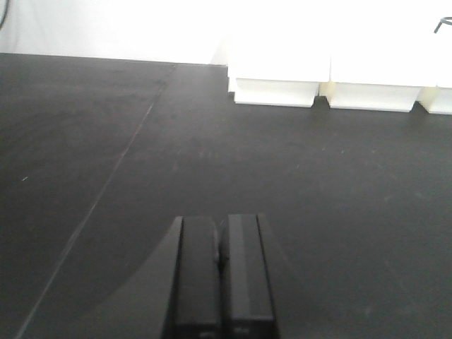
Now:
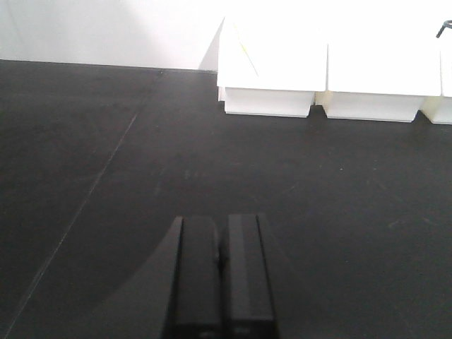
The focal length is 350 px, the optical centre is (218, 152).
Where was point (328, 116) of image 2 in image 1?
[331, 106]
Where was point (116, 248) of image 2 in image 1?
[141, 213]
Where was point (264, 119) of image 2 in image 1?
[271, 108]
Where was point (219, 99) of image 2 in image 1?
[230, 90]
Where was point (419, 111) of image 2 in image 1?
[417, 101]
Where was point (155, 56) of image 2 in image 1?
[169, 51]
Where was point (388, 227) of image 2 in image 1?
[383, 200]
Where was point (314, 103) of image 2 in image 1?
[318, 94]
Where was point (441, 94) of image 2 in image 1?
[437, 85]
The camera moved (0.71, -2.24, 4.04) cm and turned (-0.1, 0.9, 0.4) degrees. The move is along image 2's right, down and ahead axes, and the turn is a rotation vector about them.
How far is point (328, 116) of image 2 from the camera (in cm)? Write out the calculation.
Match in image 1: (331, 106)
Lens distortion: small
Corrected for the turn = (331, 106) rotated by (0.1, -0.9, -0.4) degrees = (325, 105)
Parallax in y = 105 - 116 = -11 px
Pixels from centre = 105 - 152 = -47 px
Depth = (focal length · move down - pixels from centre · move ahead) / parallax = (350 · (-2.24) - (-47) · 4.04) / (-11) = (-784 - (-189.88)) / (-11) = -594.12 / (-11) = 54.0 cm
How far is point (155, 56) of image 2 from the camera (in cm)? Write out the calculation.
Match in image 1: (169, 51)
Lens distortion: small
Corrected for the turn = (169, 51) rotated by (0.1, -0.9, -0.4) degrees = (163, 50)
Parallax in x = 163 - 155 = 8 px, too small to triangulate
Estimated depth ≈ 71.4 cm
